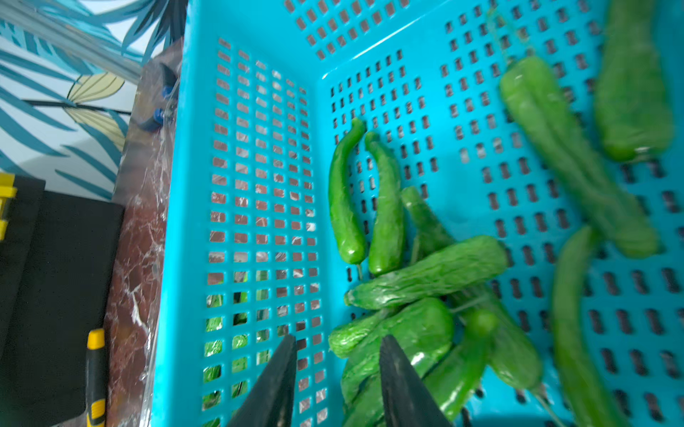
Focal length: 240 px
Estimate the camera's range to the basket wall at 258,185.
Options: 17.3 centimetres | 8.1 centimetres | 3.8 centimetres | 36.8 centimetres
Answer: 17.3 centimetres
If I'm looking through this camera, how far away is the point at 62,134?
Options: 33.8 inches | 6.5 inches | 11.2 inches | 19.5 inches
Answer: 19.5 inches
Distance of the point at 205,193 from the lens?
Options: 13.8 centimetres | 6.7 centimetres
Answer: 13.8 centimetres
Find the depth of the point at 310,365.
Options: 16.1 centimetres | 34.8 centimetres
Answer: 16.1 centimetres
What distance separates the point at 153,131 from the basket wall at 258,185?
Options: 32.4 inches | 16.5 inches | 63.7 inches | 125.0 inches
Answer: 16.5 inches
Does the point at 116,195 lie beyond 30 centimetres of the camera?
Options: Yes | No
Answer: Yes
